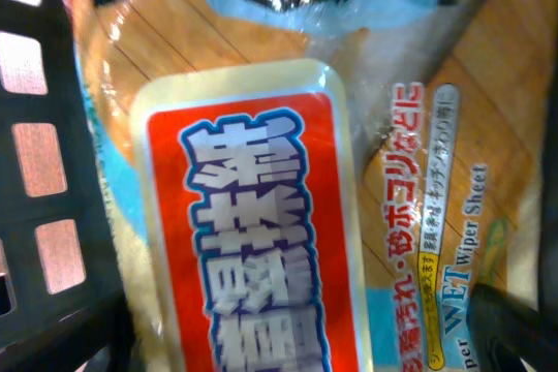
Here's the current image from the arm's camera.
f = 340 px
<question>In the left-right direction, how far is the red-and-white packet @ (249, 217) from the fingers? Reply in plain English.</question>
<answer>The horizontal offset in the image from the tool tip to the red-and-white packet @ (249, 217) is 13 millimetres to the left.</answer>
